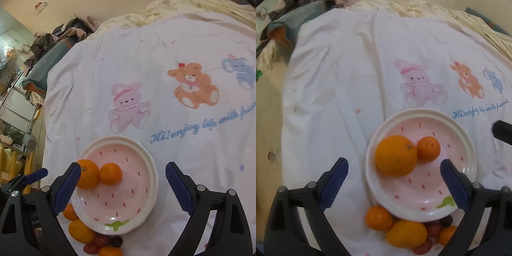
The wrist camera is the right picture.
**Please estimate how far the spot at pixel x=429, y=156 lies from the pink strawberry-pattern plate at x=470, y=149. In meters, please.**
around 0.092 meters

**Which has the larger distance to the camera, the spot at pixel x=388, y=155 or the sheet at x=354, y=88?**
the sheet at x=354, y=88

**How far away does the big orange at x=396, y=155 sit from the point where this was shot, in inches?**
around 6.1 inches

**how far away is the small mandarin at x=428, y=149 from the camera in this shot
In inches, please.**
around 7.1 inches

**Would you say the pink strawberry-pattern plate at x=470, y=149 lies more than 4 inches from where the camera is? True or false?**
true

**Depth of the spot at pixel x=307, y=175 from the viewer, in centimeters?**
around 16.1 centimeters

